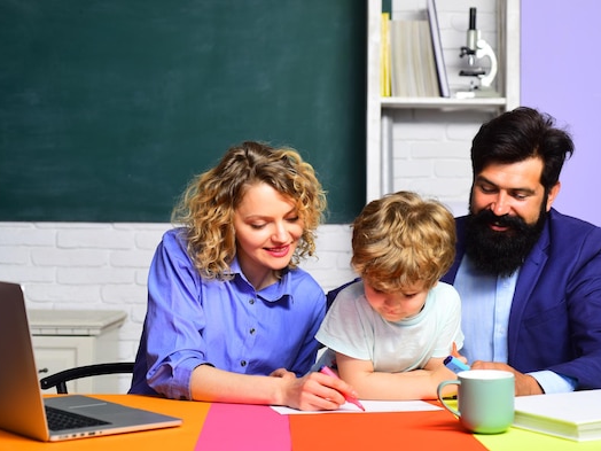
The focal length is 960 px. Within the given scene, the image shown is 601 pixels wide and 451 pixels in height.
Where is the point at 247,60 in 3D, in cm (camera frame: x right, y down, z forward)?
(-21, -65, 378)

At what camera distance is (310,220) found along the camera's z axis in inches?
84.7

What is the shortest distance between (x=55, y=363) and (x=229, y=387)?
1.71 m

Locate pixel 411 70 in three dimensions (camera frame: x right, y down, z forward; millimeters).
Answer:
(416, -581, 3584)

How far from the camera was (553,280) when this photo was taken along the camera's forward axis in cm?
228

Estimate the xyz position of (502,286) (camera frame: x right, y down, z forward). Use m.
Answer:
(0.50, 0.15, 2.37)

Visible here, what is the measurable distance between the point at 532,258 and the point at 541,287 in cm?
8

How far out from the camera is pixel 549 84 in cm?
362

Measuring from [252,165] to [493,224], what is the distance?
643 mm

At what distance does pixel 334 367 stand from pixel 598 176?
6.39ft

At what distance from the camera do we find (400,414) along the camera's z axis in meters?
1.71

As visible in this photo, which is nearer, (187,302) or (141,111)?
(187,302)

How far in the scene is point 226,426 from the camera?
1.65 m

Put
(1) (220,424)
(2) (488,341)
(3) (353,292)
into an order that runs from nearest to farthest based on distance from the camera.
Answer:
(1) (220,424) < (3) (353,292) < (2) (488,341)

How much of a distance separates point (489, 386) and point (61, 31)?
9.15ft

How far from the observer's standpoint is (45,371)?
3.37m

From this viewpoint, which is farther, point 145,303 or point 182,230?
point 145,303

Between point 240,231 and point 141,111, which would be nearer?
point 240,231

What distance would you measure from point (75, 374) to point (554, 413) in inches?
45.3

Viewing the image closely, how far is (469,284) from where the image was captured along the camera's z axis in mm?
2412

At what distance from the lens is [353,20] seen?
12.3 feet

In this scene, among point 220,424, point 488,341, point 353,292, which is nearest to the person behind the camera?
point 220,424

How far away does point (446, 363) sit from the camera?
6.61 ft
